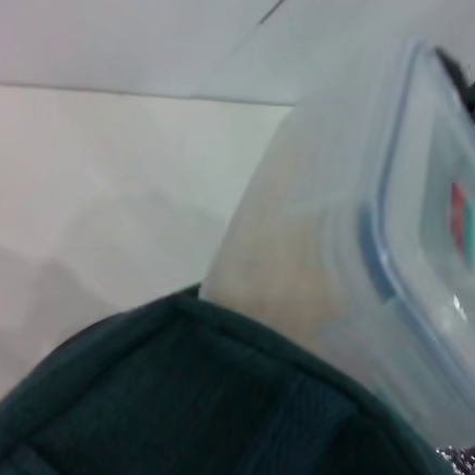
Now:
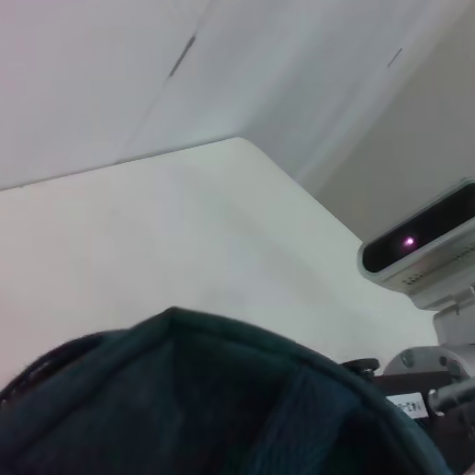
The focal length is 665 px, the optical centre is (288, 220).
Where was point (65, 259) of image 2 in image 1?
[133, 167]
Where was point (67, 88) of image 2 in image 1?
[173, 5]
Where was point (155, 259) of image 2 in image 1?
[211, 191]
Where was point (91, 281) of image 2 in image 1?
[153, 192]
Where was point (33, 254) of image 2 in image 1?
[107, 153]
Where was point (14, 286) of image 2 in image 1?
[87, 175]
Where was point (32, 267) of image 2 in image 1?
[104, 164]
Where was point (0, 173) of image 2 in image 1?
[93, 73]
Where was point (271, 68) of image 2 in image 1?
[350, 45]
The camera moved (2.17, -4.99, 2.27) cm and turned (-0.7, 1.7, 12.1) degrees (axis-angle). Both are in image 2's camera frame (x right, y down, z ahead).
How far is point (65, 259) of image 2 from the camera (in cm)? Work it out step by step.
In image 1: (133, 167)
Lens distortion: small
Corrected for the turn = (133, 167) rotated by (0.7, -1.7, -12.1) degrees = (103, 194)
Shift in y = 194 − 259 = -65 px
Pixels from centre = 194 − 220 = -26 px
Depth = (focal length × move down − pixels from centre × move ahead) / shift = (665 × (-4.99) − (-26) × 2.27) / (-65) = (-3318.35 − (-59.02)) / (-65) = -3259.33 / (-65) = 50.1 cm
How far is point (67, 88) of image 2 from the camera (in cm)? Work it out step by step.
In image 1: (173, 5)
Lens distortion: small
Corrected for the turn = (173, 5) rotated by (0.7, -1.7, -12.1) degrees = (108, 26)
Shift in y = 26 − 88 = -62 px
Pixels from centre = 26 − 220 = -194 px
Depth = (focal length × move down − pixels from centre × move ahead) / shift = (665 × (-4.99) − (-194) × 2.27) / (-62) = (-3318.35 − (-440.38)) / (-62) = -2877.97 / (-62) = 46.4 cm
